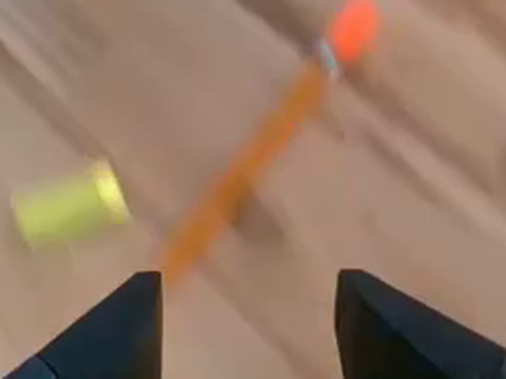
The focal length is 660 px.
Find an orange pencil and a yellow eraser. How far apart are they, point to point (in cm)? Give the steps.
Orange pencil: at (241, 168), depth ≈ 26.8 cm
Yellow eraser: at (72, 200), depth ≈ 29.0 cm
Difference across the image ≈ 7.4 cm
Depth difference = 29.0 − 26.8 = 2.2 cm
Distance = √(difference across the image² + depth difference²) = √(7.4² + 2.2²) = 7.7 cm
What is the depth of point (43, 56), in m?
0.32
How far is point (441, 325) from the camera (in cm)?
8.4
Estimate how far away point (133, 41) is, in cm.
29.7
